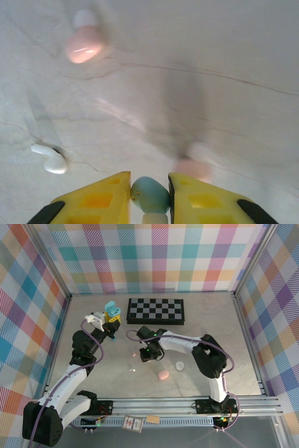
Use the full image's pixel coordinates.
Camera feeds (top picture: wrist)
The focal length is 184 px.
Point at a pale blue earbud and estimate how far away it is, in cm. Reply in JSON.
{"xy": [149, 193], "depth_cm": 7.9}
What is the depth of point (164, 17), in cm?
9.1
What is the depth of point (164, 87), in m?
0.102
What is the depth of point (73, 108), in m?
0.124
